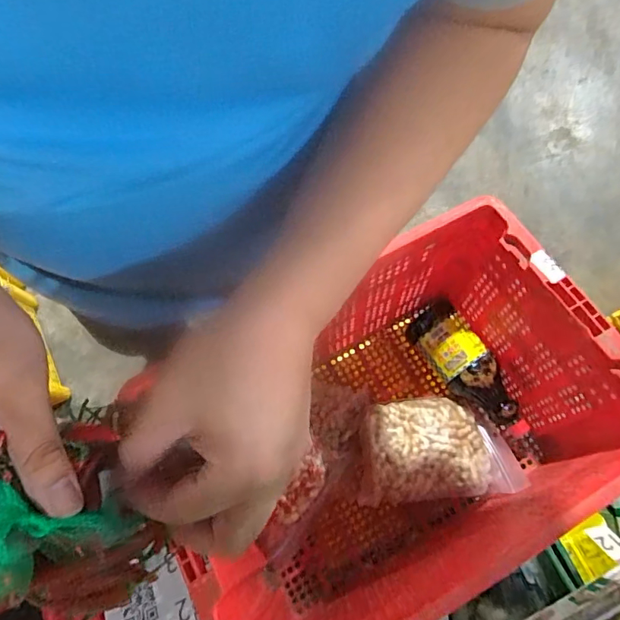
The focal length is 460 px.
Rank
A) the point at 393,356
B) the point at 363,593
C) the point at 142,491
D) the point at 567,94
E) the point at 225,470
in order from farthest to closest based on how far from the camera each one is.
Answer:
the point at 567,94 → the point at 393,356 → the point at 363,593 → the point at 142,491 → the point at 225,470

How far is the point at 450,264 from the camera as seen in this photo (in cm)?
78.6

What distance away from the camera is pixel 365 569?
0.752 meters

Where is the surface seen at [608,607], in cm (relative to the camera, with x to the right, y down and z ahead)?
(52.7, 52.5, 81.4)

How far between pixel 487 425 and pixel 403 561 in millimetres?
269

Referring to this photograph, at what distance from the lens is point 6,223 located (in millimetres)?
273

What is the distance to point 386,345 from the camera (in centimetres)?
87.2

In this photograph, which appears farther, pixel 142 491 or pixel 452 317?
pixel 452 317

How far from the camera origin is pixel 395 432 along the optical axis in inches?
30.13

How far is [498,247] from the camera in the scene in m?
0.646

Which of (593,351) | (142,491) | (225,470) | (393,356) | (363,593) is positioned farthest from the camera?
(393,356)

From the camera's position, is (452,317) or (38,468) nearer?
(38,468)

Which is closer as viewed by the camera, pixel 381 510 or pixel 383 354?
pixel 381 510

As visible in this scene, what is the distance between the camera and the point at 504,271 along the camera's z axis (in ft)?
2.150

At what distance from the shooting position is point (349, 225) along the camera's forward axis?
28.3 cm

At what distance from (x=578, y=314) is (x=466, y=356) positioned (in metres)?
0.216

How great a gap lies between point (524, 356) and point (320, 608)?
0.513 metres

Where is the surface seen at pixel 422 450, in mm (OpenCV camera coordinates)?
(184, 230, 754)

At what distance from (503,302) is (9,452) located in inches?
25.77

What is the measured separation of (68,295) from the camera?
394mm

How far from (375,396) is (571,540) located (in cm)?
85.1

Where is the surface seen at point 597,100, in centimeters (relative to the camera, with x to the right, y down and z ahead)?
(99.5, -72.4, 159.7)
